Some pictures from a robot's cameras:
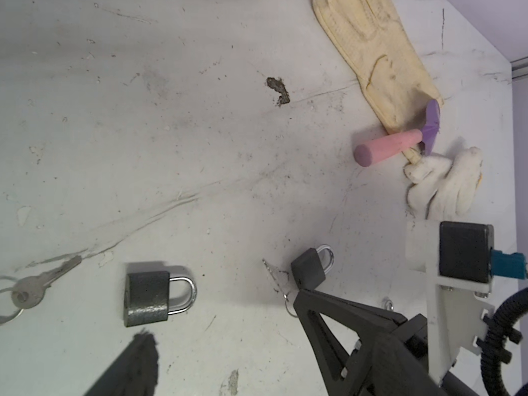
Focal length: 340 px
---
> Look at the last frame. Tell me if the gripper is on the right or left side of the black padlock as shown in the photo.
right
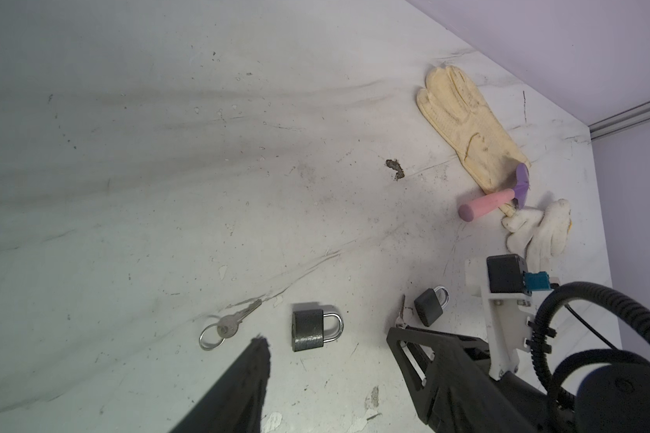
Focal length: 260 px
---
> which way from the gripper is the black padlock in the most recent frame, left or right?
right
